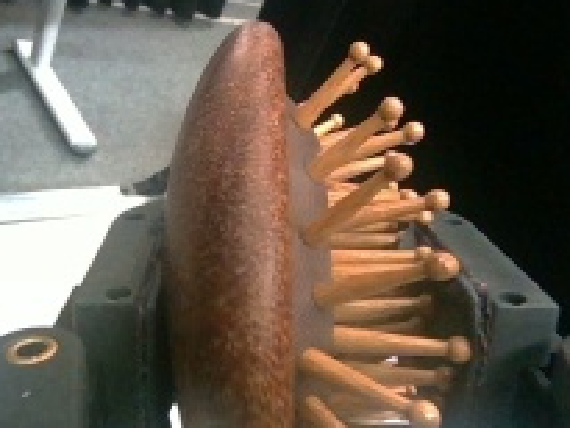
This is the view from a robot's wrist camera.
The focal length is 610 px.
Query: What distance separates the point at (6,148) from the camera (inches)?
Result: 54.8 in
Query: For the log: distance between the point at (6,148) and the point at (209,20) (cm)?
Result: 136.1 cm
